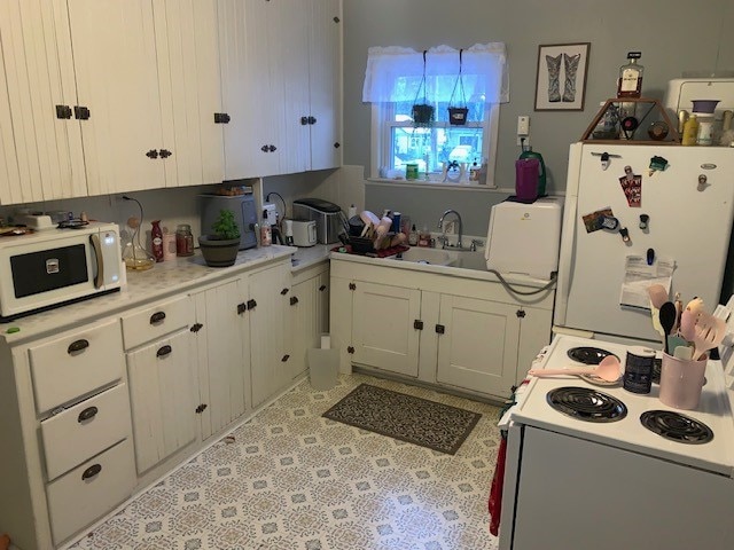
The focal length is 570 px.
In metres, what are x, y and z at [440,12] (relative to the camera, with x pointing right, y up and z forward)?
(0.48, 1.72, 3.74)

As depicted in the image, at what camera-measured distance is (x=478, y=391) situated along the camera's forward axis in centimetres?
352

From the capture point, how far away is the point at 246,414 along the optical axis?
131 inches

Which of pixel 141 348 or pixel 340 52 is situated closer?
pixel 141 348

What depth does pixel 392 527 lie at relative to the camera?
249 centimetres

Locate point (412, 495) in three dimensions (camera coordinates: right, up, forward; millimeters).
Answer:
(213, -1039, 2703)

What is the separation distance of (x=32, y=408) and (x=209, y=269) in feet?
3.59

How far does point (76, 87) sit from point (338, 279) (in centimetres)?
196

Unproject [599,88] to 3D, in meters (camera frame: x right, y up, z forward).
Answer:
(1.37, 1.10, 3.38)

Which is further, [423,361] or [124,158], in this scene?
[423,361]

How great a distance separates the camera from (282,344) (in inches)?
140

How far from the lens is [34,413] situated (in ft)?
7.08

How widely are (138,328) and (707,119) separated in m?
2.77

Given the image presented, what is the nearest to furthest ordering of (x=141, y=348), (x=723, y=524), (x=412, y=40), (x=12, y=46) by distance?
(x=723, y=524) < (x=12, y=46) < (x=141, y=348) < (x=412, y=40)

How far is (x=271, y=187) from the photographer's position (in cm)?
407

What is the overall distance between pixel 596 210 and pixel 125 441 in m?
2.47

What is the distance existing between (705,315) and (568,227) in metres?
1.35

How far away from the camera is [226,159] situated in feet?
10.5

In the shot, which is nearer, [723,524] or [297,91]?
[723,524]

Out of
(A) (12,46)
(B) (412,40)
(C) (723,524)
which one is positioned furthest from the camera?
(B) (412,40)

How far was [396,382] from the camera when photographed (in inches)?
152

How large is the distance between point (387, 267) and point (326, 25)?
172 cm

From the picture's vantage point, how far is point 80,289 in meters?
2.40
